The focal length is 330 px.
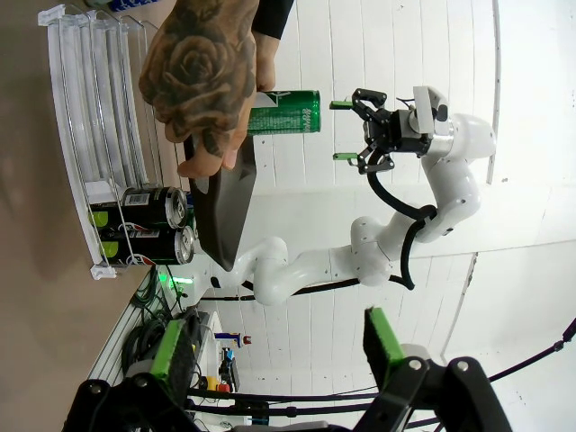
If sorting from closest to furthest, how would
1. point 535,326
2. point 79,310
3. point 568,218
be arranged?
point 79,310 → point 568,218 → point 535,326

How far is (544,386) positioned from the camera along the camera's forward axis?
2142mm

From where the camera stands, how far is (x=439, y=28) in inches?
64.89

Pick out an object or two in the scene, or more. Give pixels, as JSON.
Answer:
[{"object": "tray", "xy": [225, 216]}, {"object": "green can", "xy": [283, 112]}]

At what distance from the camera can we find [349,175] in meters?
2.034

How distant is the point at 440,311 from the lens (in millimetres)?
2589

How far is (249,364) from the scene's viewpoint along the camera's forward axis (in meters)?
2.811

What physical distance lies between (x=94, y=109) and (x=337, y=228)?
1.871m

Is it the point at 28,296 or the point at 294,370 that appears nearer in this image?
the point at 28,296

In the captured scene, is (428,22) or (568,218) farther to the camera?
(568,218)

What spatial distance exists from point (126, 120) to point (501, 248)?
2.704 meters

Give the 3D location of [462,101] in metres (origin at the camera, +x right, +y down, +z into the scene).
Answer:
(1.164, -0.783, 1.841)

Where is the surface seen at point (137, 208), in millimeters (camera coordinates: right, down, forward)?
(-188, -14, 383)

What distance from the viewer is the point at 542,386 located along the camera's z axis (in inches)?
84.62

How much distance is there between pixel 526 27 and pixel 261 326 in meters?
3.158

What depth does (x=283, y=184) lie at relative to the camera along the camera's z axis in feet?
6.773

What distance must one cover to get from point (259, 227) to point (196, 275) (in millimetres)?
1181

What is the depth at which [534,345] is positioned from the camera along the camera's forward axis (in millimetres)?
2756
